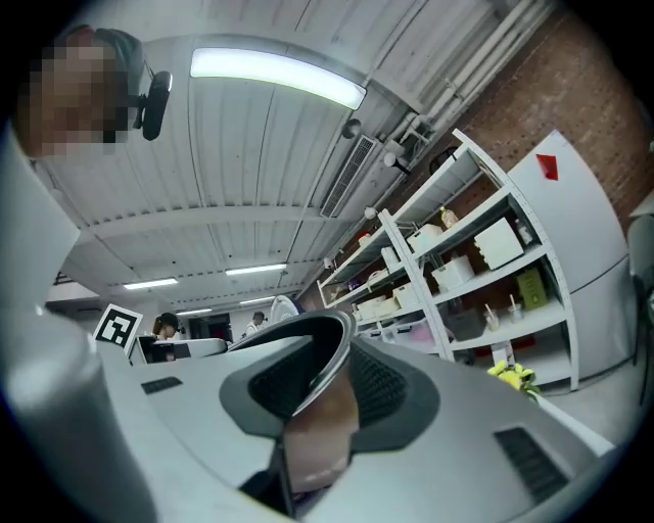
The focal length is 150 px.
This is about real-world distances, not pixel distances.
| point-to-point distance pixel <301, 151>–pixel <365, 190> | 0.93 metres. |
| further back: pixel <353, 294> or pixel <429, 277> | Pixel <353, 294>. |
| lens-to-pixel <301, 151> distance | 1.48 metres. |
